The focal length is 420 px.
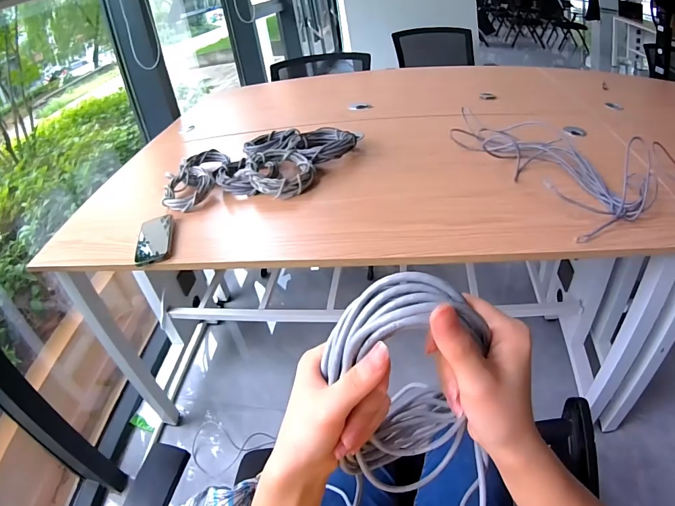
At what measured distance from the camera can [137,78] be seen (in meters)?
1.353

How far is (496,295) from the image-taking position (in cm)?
202.3

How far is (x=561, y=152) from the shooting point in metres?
0.749

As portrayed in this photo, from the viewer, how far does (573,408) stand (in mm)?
507

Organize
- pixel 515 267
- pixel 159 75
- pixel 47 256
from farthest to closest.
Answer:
pixel 515 267 → pixel 159 75 → pixel 47 256

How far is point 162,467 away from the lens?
48.2cm

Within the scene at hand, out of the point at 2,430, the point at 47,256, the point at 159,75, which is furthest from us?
the point at 159,75

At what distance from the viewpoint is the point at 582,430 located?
47.1cm

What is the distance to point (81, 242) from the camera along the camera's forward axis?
77.4 cm

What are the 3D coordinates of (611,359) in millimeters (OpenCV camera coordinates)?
(705, 270, 872)

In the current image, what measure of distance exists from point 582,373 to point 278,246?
95.4cm

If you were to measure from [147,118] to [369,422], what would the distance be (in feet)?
5.106

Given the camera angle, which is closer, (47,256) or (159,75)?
(47,256)

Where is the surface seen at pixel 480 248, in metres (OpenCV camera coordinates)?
(0.221, -0.007, 0.615)

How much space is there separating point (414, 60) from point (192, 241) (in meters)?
1.945

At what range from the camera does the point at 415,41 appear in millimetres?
2146

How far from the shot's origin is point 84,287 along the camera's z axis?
0.879 m

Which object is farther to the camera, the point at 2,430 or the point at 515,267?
the point at 515,267

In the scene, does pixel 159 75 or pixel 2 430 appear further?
pixel 159 75

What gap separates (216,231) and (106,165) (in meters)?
1.383

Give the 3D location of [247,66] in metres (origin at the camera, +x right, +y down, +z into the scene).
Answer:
(-0.567, -1.197, 2.430)

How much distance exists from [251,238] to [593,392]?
963 millimetres

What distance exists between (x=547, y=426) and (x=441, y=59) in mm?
2176
